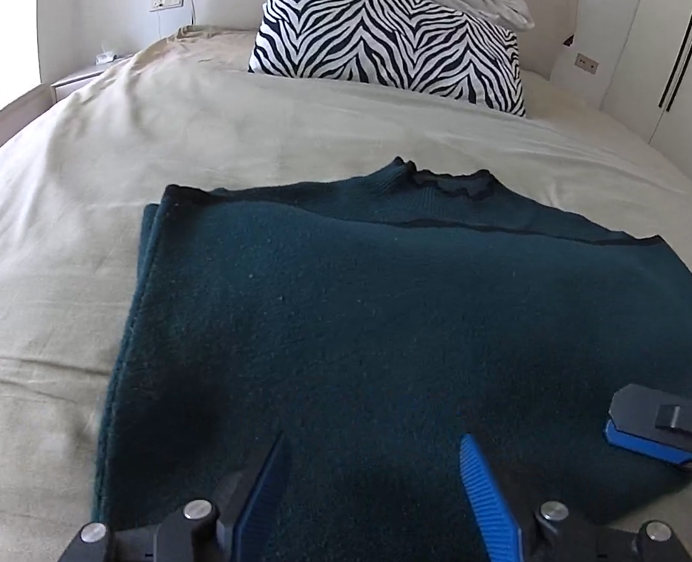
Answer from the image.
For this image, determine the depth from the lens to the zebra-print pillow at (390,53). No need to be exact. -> 0.66 m
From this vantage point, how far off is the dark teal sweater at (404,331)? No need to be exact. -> 0.17 m
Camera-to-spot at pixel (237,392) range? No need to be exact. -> 0.14 m
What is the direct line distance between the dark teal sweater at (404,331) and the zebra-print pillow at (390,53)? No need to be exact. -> 0.69 m
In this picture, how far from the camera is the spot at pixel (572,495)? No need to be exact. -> 0.12 m
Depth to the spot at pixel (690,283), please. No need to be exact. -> 0.26 m
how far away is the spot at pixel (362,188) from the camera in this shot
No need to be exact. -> 0.30 m
